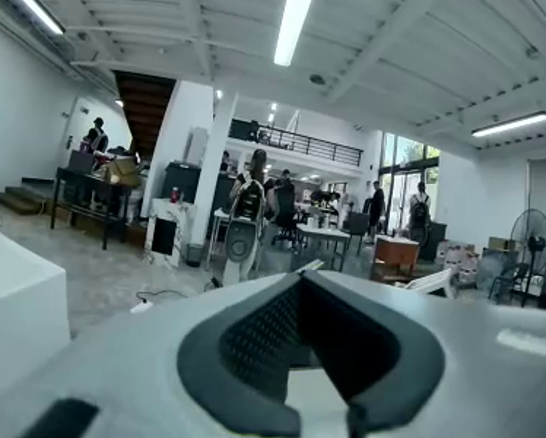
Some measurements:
Looking at this photo, what's the depth of point (216, 146)? Answer in a sentence.

It's 3.02 metres away.

Let me know the depth of point (373, 101). Tell me briefly.

2.91 metres from the camera.

distance from camera to point (256, 174)? Answer in a sentence.

The camera is 2.48 metres from point (256, 174).

how far away is point (148, 193) from the camera in this shot
Tell me briefly.

Roughly 3.12 metres from the viewpoint.

Check whether the distance from the camera to point (154, 111) exceeds 9 metres.

Nope

